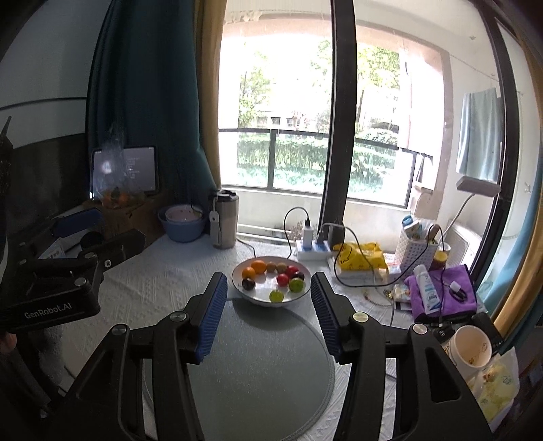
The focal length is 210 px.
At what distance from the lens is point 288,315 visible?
0.376 m

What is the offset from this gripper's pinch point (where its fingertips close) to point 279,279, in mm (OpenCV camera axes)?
(22, 92, 320)

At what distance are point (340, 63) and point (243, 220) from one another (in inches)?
72.64

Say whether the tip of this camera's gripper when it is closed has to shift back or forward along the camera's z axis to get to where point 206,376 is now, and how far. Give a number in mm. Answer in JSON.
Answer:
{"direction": "forward", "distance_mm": 111}

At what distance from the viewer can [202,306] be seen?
0.299 feet

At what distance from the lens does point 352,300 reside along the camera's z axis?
1.360 ft

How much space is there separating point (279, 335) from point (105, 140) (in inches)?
30.02

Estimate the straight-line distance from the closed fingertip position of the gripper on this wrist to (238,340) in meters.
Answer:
0.254

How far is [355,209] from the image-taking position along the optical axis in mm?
1929

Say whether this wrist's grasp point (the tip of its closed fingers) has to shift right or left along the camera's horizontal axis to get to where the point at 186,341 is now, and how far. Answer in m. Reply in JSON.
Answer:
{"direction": "left", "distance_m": 0.035}

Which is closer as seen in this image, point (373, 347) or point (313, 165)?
point (373, 347)

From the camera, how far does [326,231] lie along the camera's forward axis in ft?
1.964

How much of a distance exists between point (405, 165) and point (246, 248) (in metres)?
2.034

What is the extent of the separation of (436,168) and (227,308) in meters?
2.285

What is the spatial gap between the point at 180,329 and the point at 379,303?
44.9 centimetres

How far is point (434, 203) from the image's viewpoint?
1678 mm

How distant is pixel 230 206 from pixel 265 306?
0.286 meters

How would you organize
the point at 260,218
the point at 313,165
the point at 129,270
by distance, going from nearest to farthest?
the point at 129,270
the point at 313,165
the point at 260,218

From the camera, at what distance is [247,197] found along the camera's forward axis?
2.117m

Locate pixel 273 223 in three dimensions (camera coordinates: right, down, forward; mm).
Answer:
(45, 15, 2123)

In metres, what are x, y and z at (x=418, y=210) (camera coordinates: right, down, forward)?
(1.560, -0.111, 1.757)

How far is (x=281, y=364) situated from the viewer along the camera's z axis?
0.271m

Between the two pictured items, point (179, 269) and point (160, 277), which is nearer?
point (160, 277)

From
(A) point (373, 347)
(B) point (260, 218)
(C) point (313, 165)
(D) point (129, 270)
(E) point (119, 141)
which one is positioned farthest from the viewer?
(B) point (260, 218)

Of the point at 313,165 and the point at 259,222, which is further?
the point at 259,222

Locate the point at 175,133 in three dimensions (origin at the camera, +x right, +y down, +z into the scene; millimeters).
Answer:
(-293, -276, 568)

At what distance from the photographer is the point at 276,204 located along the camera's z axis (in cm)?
207.2
